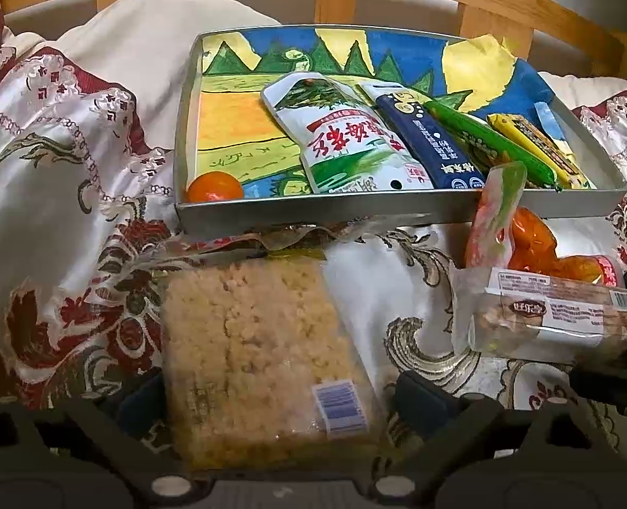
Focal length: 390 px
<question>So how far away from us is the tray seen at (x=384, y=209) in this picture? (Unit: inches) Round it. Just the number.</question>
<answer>8</answer>
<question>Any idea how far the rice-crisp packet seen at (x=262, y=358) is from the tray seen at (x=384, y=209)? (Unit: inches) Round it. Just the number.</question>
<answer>4</answer>
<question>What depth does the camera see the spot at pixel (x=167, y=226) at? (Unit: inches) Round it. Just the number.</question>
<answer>8</answer>
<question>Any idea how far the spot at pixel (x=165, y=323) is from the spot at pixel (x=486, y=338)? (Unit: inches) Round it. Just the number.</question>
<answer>6</answer>
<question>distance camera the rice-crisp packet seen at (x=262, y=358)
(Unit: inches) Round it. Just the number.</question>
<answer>5</answer>
